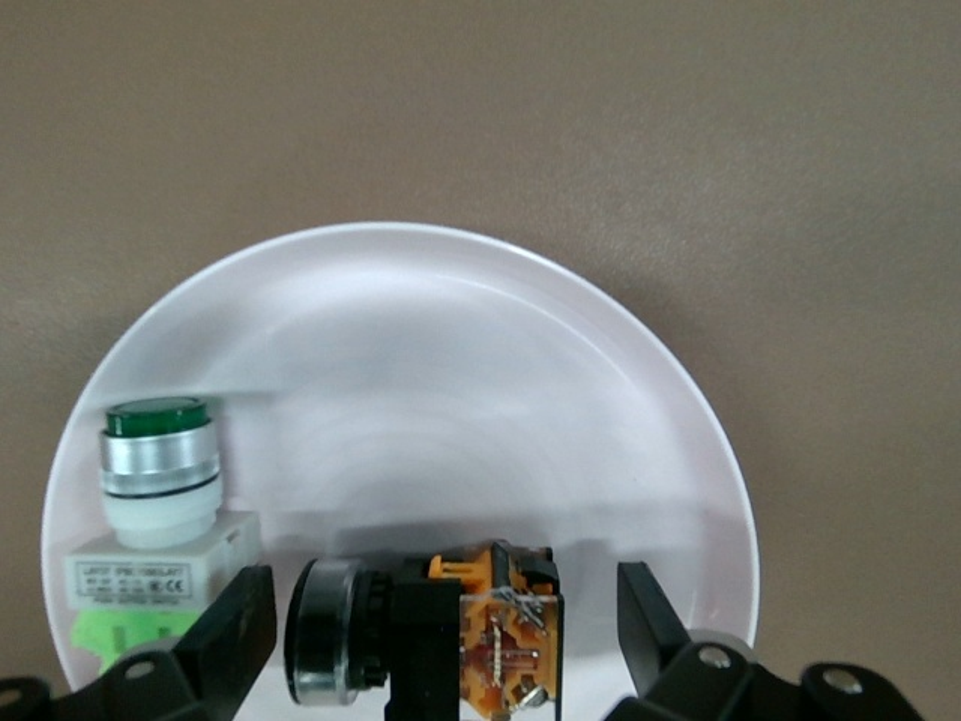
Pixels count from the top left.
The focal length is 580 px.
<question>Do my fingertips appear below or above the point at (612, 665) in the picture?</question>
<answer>Above.</answer>
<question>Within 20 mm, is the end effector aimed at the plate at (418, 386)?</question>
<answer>No.</answer>
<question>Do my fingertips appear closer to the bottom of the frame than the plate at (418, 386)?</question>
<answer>Yes.</answer>
